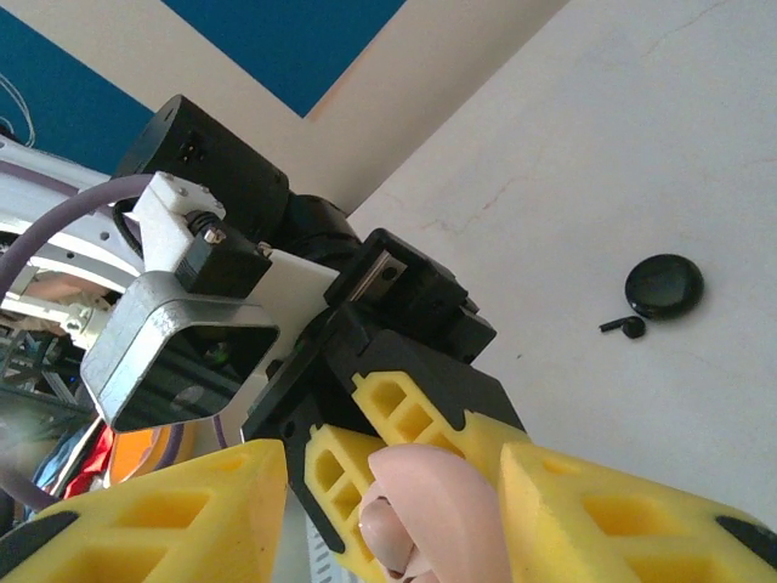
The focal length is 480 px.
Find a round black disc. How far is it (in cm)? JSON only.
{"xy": [665, 287], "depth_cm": 32.5}
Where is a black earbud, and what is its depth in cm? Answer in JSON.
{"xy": [624, 326], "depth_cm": 34.3}
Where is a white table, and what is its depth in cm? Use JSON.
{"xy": [631, 146], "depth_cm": 42.1}
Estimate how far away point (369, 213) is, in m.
0.690
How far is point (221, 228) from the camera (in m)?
0.133
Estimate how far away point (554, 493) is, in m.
0.069
